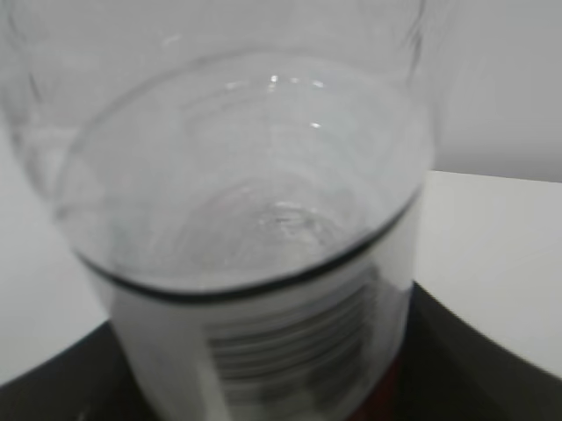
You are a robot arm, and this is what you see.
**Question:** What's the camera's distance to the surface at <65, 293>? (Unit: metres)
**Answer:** 0.291

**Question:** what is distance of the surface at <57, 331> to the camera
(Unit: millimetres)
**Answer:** 265

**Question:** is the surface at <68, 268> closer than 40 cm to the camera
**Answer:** Yep.

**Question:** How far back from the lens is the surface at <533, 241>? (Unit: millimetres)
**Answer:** 306

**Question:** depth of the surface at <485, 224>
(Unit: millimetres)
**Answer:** 324

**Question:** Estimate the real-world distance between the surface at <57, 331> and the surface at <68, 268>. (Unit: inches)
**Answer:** 2.2

